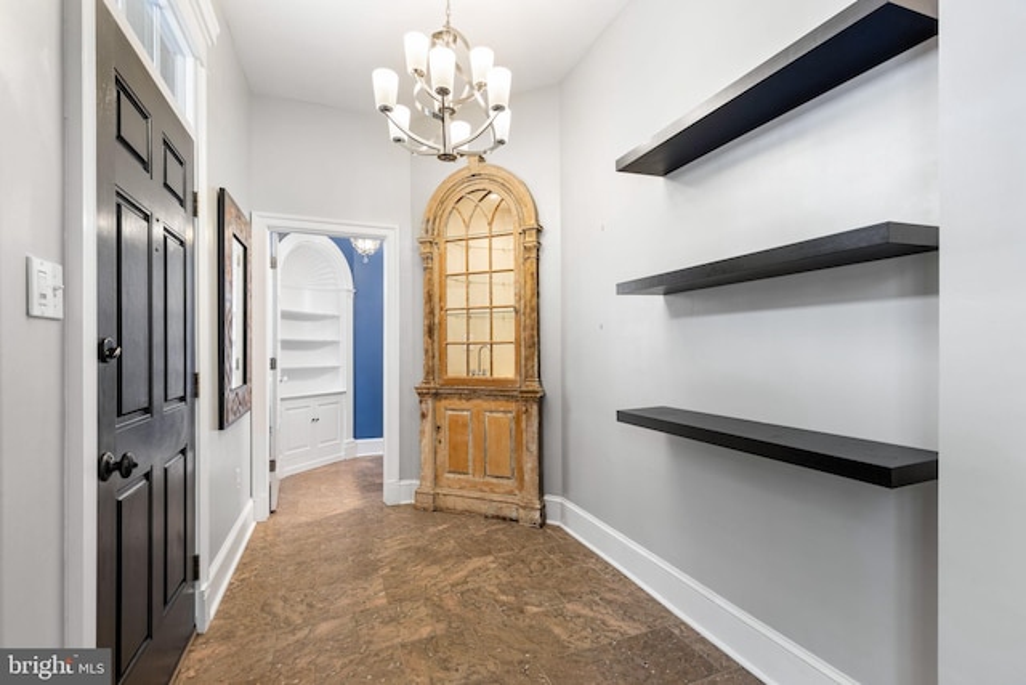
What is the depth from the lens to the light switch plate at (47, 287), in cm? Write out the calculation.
Opposite edges: (45, 259), (45, 319)
Real span across the view ≈ 12.4 cm
Apparent span = 319 - 259 = 60 px
Focal length ≈ 490 px
Depth = focal length · real span / apparent span = 490 · 12.4 / 60 = 101.3 cm
